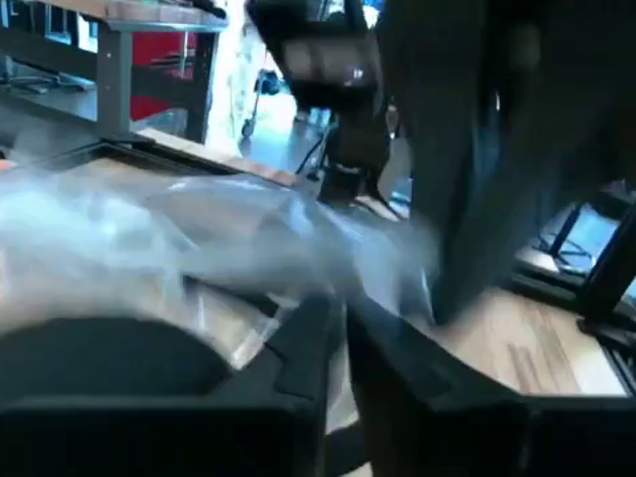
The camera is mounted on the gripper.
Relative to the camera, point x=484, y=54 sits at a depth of 11.1 centimeters.
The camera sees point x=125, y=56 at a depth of 115.5 centimeters.
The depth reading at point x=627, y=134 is 9.2 centimeters.
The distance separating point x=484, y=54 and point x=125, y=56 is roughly 127.3 centimeters.
